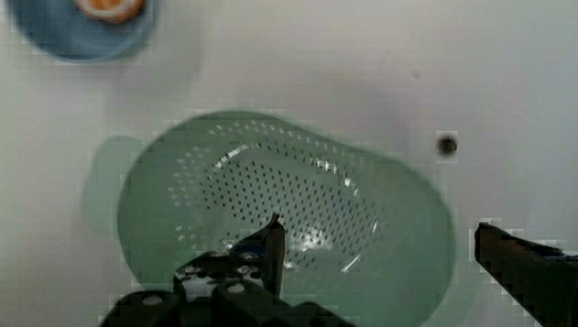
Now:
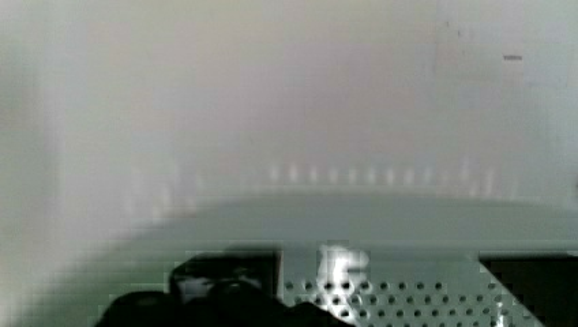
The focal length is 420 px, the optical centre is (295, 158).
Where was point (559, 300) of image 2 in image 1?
on the gripper
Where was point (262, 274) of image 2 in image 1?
on the gripper
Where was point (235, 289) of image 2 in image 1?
on the gripper
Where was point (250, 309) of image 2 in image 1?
on the gripper
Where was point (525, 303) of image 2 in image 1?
on the gripper
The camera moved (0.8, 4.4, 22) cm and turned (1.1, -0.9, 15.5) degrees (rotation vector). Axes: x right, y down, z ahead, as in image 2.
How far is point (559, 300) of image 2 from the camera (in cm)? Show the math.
Same point in image 1: it moves with the camera, so can't triangulate
Depth: about 11.9 cm
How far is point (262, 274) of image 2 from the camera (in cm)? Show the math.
Same point in image 1: it moves with the camera, so can't triangulate
Depth: about 11.6 cm
